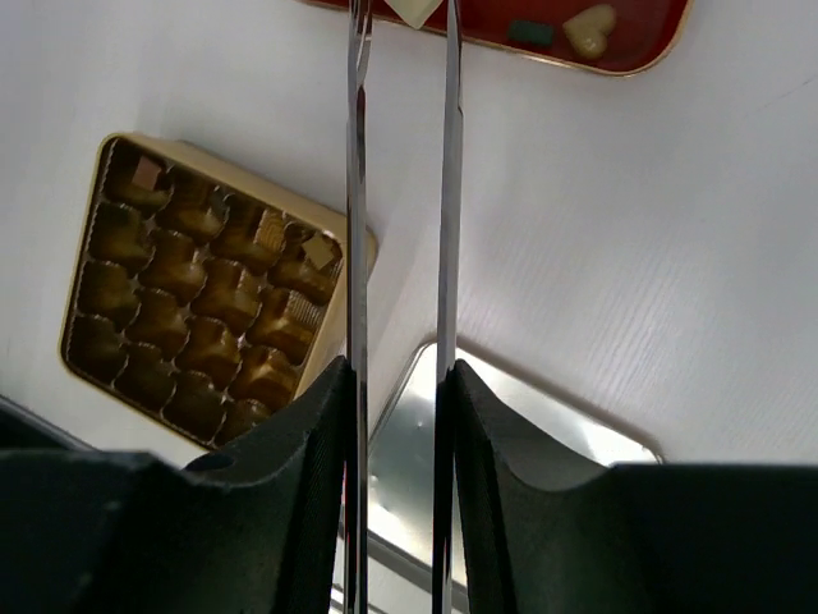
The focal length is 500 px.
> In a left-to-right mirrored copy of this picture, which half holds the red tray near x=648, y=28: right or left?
left
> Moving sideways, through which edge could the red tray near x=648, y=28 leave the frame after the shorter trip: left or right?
right
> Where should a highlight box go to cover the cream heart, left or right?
right
